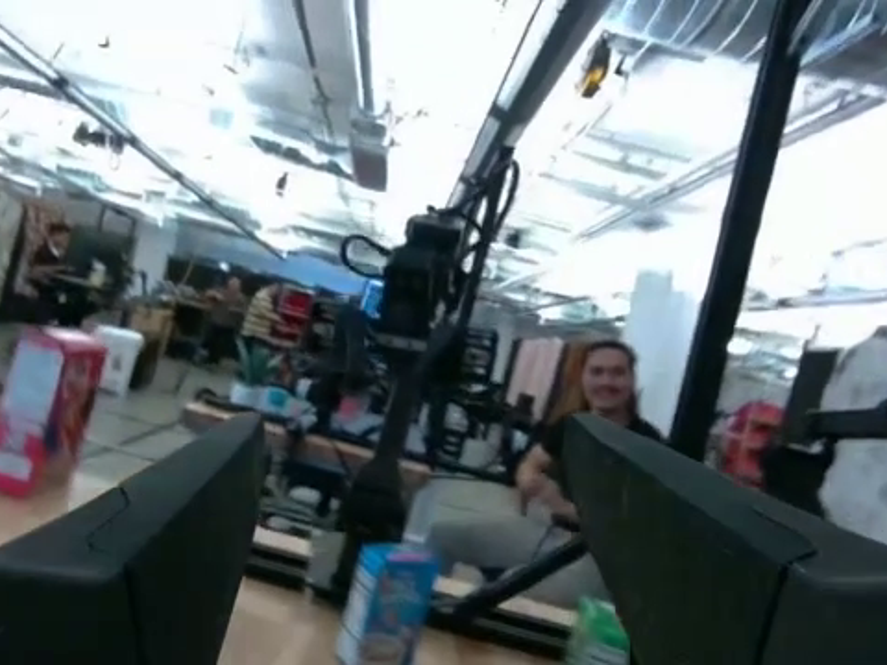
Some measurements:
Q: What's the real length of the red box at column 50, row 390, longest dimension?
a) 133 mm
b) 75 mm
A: a) 133 mm
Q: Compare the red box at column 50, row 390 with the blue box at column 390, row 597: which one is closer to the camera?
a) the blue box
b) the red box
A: b) the red box
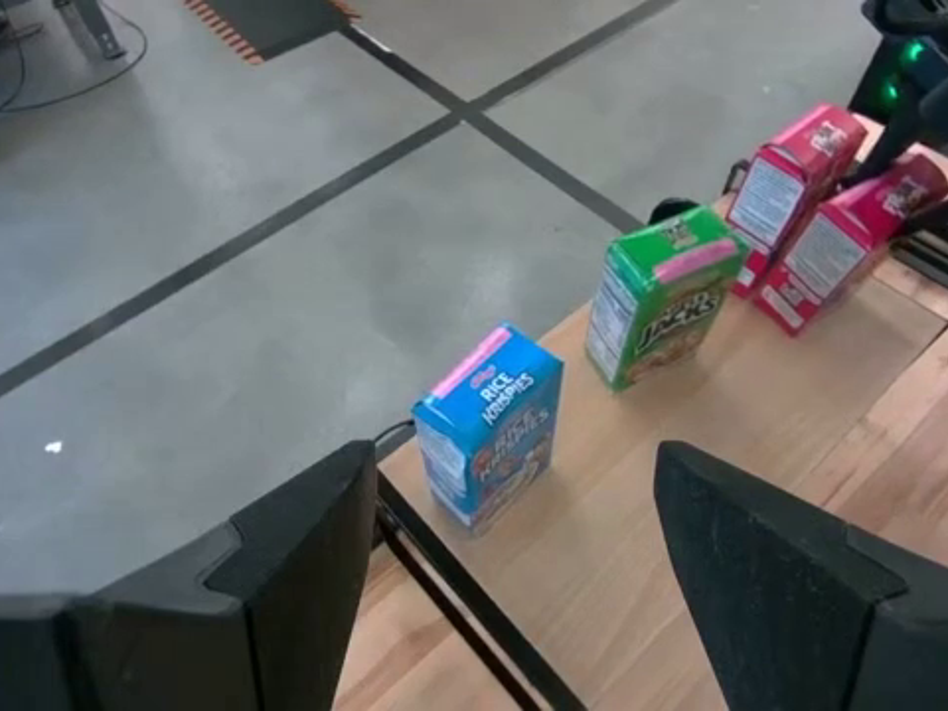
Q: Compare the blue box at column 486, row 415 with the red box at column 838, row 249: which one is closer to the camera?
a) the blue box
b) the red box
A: a) the blue box
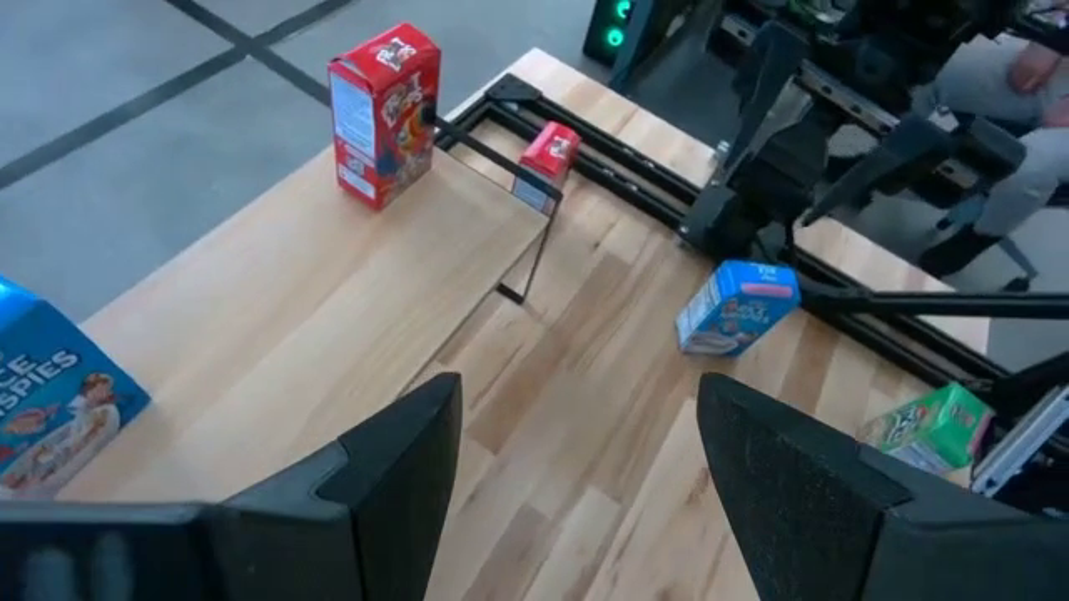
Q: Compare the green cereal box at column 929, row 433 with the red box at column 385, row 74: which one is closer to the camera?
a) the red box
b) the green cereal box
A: a) the red box
